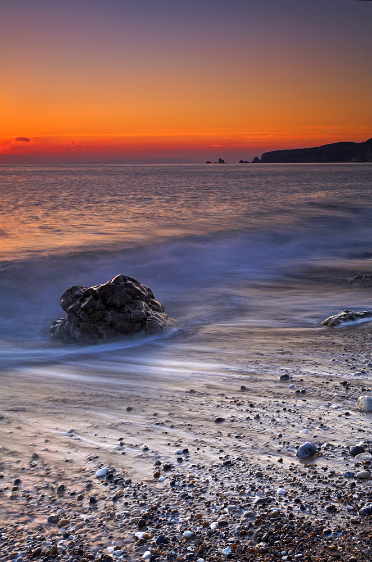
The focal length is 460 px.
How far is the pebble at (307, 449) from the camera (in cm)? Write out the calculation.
Opposite edges: (297, 450), (317, 450)
Physical size ~ 12.5 cm
Size in pixels = 317 - 297 = 20 px
Distance from the camera = focal length * physical size / size in pixels = 460 * 12.5 / 20 = 287.5 cm
